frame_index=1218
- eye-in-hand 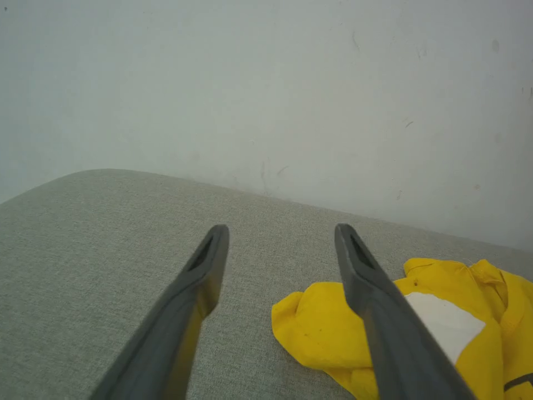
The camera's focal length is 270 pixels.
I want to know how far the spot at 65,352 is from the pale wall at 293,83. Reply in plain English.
About 42.9cm.
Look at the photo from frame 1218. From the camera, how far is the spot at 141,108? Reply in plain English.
It's about 54.1cm away.
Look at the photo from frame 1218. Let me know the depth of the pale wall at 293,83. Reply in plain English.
Depth: 45.0cm.
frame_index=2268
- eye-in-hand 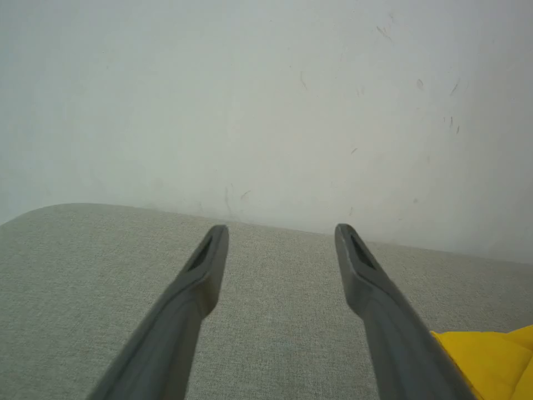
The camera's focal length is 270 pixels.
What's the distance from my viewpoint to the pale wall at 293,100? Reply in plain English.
It's about 48.2cm away.
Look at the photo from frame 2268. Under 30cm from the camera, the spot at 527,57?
no
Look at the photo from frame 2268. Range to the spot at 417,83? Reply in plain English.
44.6cm or so.
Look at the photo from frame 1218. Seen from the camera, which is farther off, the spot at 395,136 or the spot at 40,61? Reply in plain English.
The farther one is the spot at 40,61.
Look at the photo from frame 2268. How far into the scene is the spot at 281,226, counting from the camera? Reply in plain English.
60.1cm, roughly.
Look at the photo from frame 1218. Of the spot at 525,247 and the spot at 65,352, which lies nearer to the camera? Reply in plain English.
The spot at 65,352, it seems.
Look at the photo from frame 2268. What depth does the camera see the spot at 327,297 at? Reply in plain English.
That's 30.0cm.
